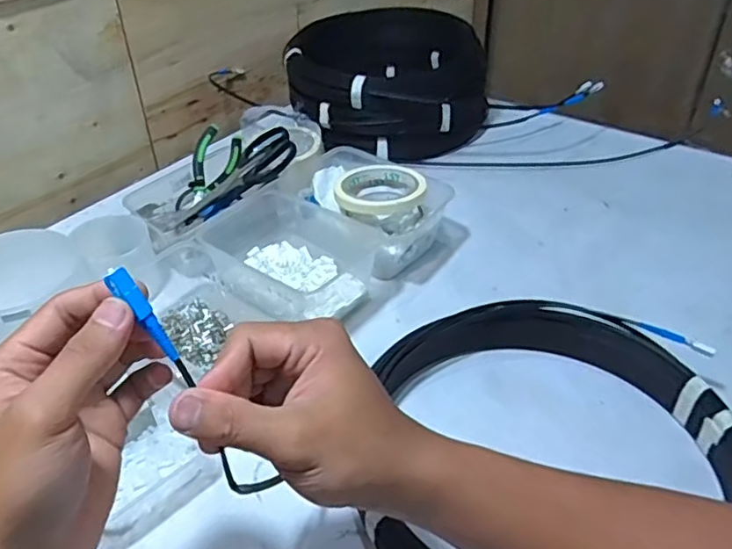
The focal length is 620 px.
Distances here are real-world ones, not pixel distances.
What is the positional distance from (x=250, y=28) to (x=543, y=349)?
0.784m

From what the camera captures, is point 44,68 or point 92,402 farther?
point 44,68

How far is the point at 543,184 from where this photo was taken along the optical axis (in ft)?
2.619

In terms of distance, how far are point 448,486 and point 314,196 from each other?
1.500ft

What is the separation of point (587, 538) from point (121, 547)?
321 millimetres

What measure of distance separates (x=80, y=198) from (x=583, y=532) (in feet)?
2.796

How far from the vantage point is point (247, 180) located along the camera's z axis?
27.13 inches

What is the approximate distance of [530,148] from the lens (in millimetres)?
871

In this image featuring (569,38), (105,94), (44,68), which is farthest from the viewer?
(569,38)

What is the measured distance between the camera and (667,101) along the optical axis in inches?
55.31

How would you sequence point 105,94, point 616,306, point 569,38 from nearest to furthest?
point 616,306
point 105,94
point 569,38

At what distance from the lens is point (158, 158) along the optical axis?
3.282ft

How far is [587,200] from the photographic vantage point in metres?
0.760

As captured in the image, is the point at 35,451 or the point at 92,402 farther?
the point at 92,402

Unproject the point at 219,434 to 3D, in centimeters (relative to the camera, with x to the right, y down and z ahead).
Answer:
(-6.6, 7.2, 27.2)

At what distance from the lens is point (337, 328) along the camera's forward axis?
12.48 inches

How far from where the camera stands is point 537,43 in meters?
1.522

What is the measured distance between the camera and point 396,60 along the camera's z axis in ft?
3.302

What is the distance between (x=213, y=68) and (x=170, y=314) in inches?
22.59

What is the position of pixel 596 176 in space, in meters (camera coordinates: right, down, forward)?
(0.275, -0.119, 0.786)

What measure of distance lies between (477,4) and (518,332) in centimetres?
120.6

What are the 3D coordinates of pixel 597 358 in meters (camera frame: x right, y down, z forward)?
(0.195, 0.071, 0.557)

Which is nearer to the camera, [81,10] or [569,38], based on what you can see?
[81,10]
